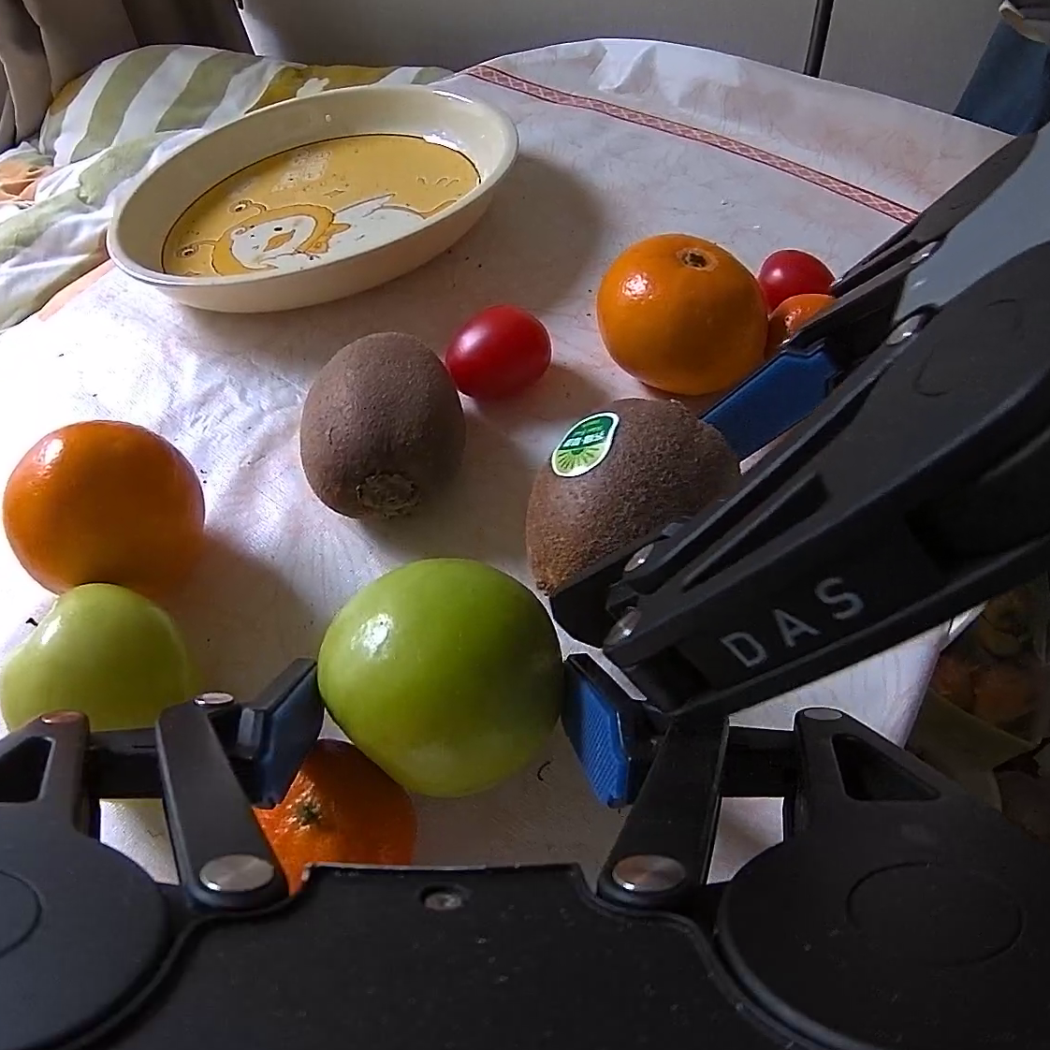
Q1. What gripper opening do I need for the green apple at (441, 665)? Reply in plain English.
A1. About 4.7 centimetres, judging by the image.

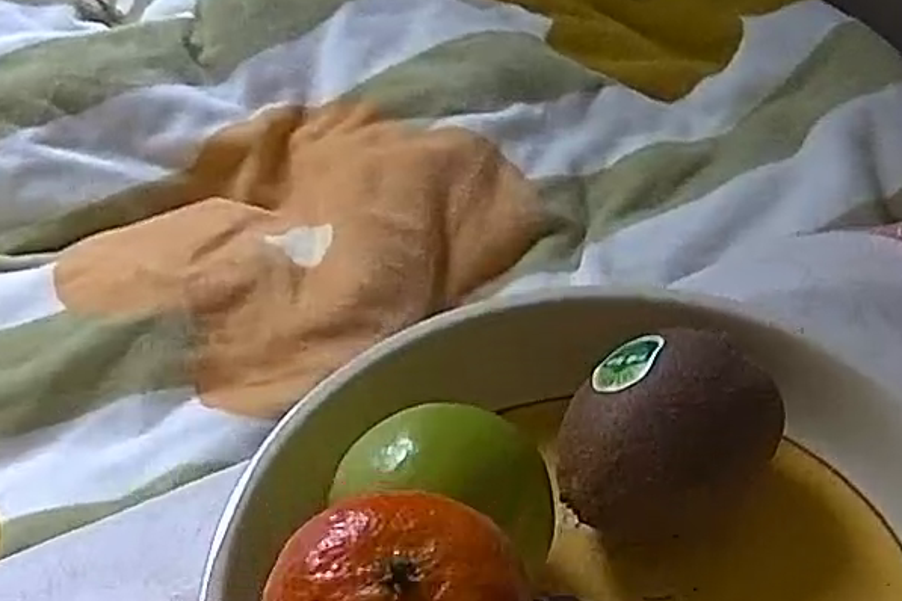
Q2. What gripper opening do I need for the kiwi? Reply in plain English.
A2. About 4.8 centimetres, judging by the image.

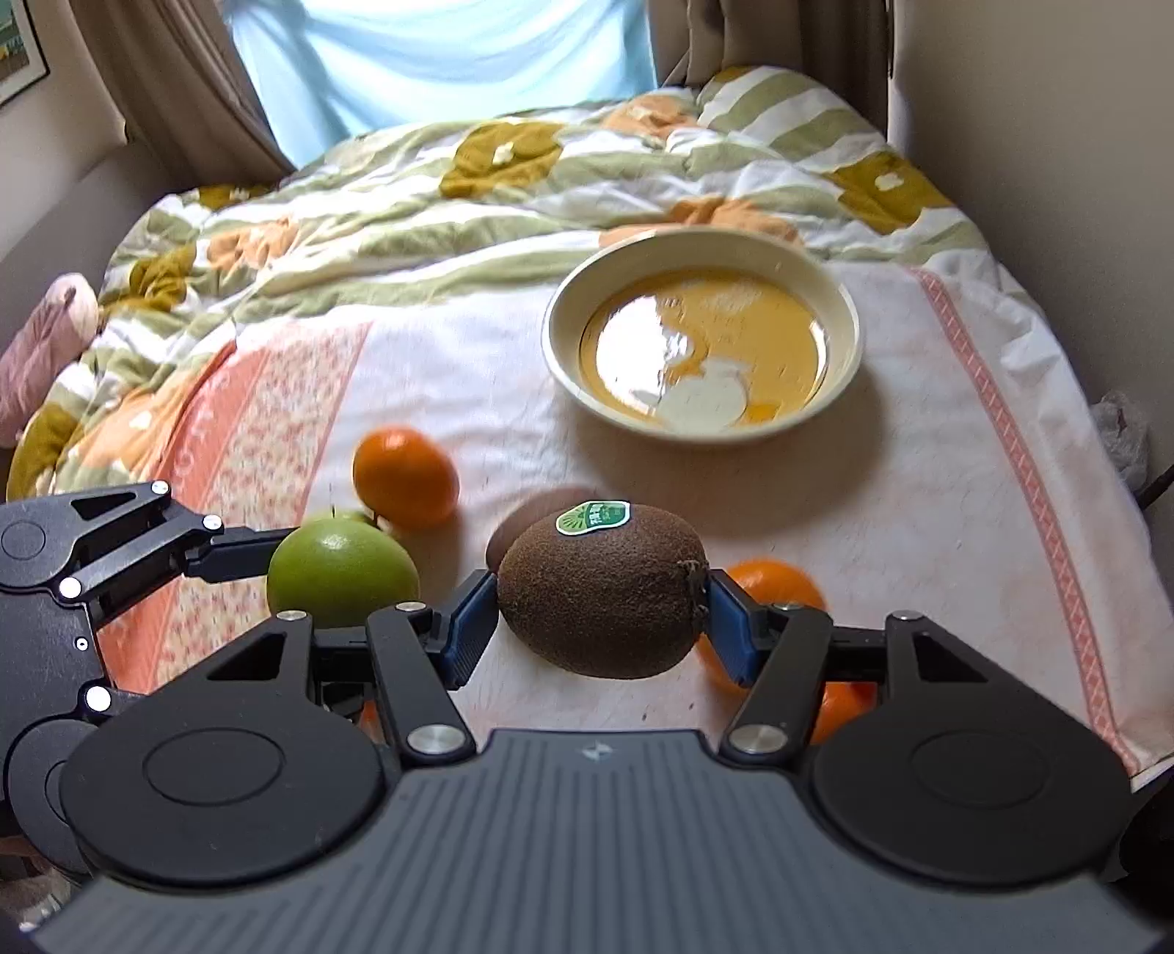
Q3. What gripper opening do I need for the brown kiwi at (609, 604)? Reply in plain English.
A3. About 4.9 centimetres, judging by the image.

